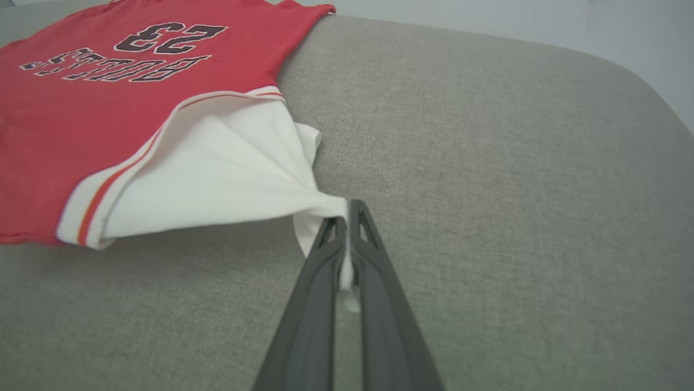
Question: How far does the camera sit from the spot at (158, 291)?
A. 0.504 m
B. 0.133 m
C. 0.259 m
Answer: B

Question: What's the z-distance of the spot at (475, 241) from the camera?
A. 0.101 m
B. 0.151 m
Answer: B

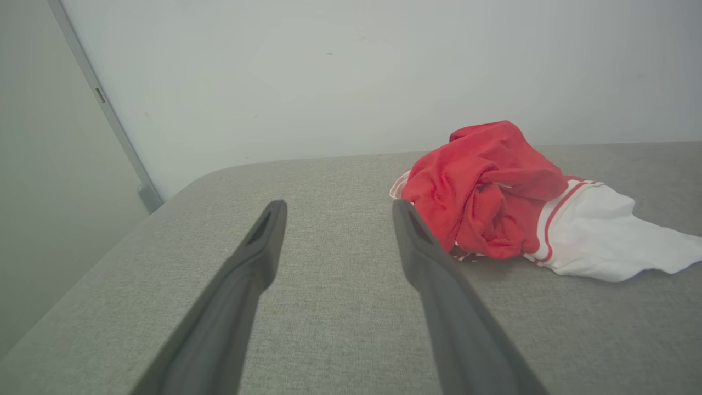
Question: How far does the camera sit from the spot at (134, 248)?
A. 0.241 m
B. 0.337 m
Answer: B

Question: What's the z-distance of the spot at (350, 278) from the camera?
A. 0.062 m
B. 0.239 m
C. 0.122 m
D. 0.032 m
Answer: B

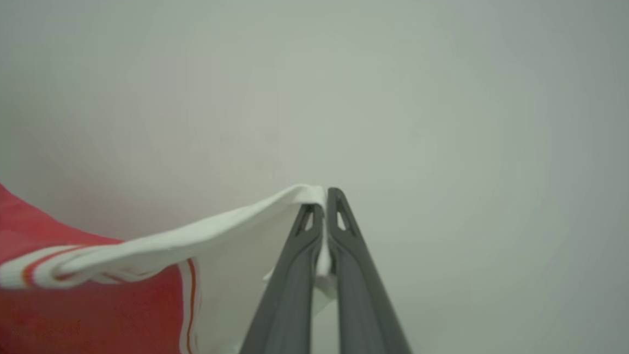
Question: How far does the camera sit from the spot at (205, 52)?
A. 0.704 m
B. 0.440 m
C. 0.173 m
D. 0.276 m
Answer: D

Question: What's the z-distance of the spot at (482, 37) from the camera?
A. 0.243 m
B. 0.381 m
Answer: A

